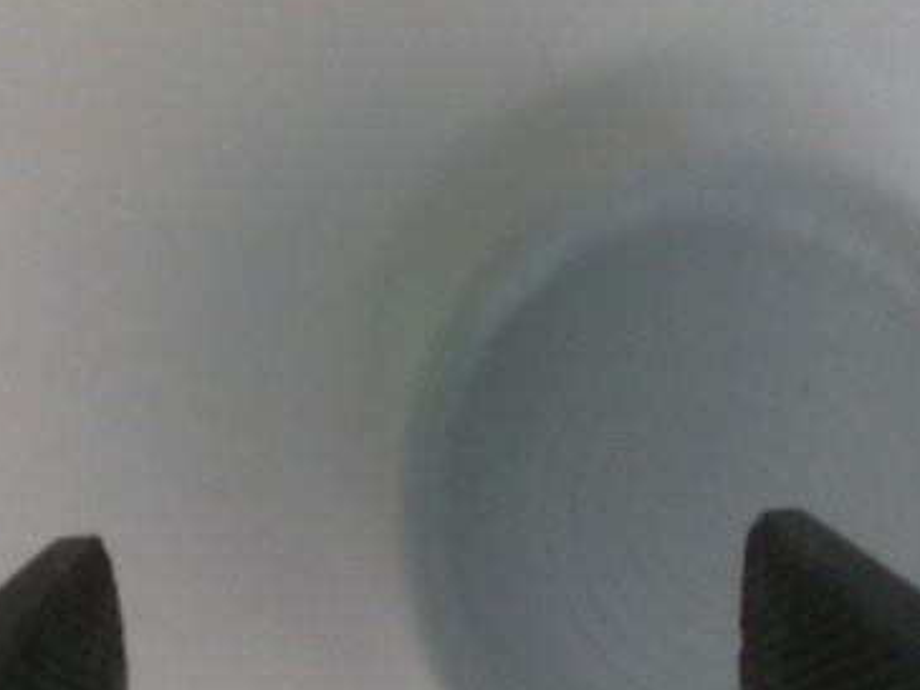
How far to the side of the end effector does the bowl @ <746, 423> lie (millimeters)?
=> 93 millimeters to the right
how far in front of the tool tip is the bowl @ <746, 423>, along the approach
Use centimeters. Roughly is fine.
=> 19 centimeters
